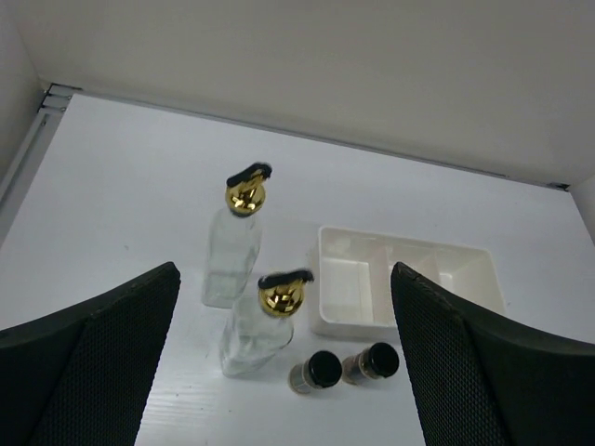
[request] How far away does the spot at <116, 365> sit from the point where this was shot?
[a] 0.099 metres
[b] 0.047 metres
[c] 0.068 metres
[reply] [a] 0.099 metres
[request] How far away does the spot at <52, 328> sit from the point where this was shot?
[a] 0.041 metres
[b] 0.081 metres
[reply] [b] 0.081 metres
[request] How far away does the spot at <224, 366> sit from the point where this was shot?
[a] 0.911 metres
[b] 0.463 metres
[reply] [b] 0.463 metres
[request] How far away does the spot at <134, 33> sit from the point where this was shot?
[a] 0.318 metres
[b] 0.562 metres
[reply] [b] 0.562 metres
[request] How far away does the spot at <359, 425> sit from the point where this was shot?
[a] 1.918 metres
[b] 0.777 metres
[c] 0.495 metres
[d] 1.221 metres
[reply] [c] 0.495 metres
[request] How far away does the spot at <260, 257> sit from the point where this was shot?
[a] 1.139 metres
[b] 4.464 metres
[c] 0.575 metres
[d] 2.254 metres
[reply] [c] 0.575 metres
